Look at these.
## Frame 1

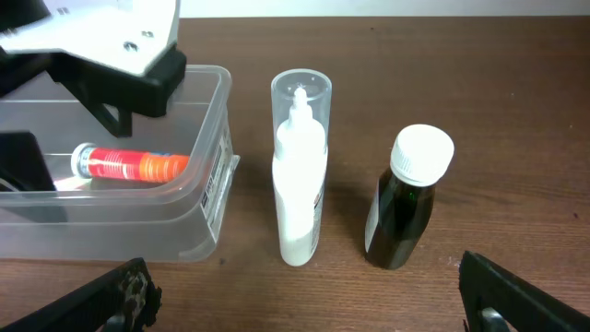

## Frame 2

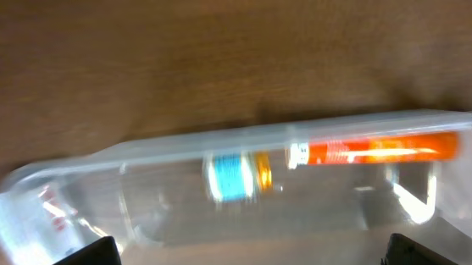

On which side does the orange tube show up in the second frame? Right.
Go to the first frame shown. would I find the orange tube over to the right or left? Left.
